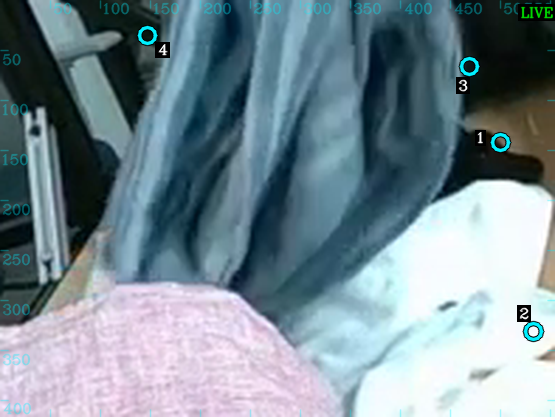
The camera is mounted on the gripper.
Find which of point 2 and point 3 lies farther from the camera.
Point 3.
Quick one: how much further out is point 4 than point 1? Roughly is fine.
126 millimetres.
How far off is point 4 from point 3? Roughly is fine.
256 millimetres.
